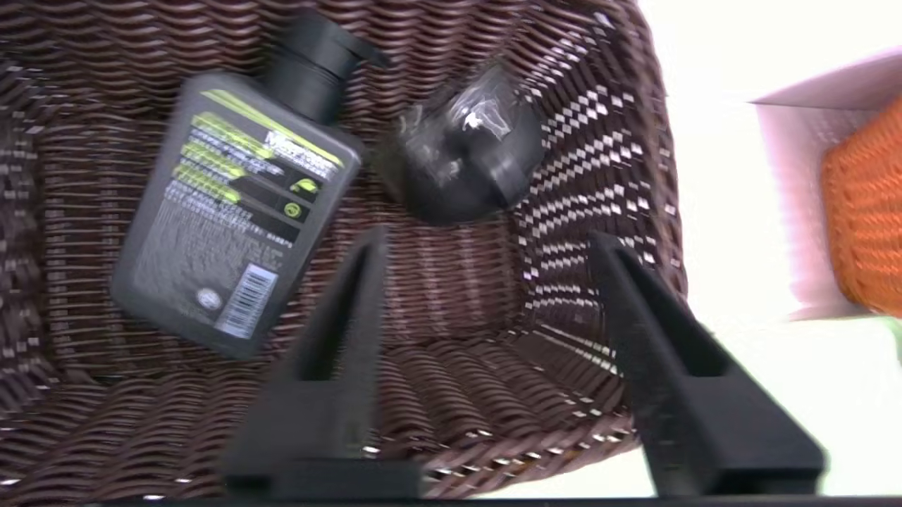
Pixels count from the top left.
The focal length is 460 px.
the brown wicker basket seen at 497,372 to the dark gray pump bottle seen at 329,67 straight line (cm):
15.2
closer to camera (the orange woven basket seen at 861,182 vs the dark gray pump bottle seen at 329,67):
dark gray pump bottle
